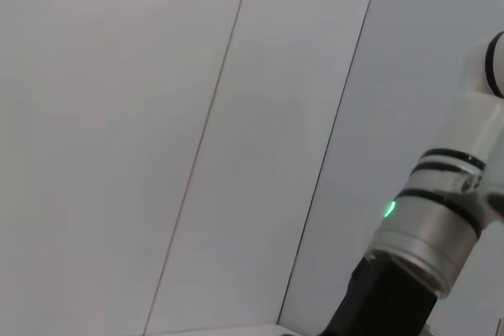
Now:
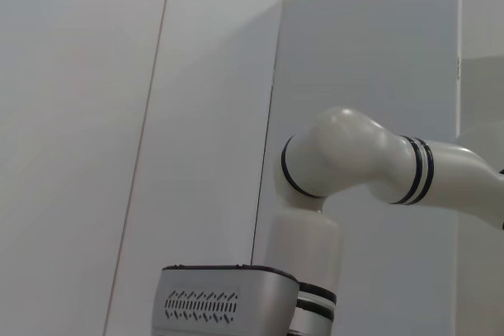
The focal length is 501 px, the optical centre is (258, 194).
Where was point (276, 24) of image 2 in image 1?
out of view
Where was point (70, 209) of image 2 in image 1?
[168, 64]
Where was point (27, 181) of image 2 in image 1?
[133, 28]
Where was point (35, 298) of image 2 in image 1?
[132, 143]
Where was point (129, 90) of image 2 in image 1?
out of view
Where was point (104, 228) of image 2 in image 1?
[196, 89]
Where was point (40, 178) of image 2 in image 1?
[144, 27]
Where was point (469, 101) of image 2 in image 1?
out of view
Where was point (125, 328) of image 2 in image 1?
[205, 188]
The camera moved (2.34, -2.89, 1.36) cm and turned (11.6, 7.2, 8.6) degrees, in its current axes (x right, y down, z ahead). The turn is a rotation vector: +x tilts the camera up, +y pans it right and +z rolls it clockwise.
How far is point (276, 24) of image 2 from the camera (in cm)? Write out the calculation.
In image 1: out of view, so can't triangulate
Depth by eye ≈ 114.1 cm
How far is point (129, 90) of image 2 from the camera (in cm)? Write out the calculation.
In image 1: out of view, so can't triangulate
Depth by eye ≈ 70.8 cm
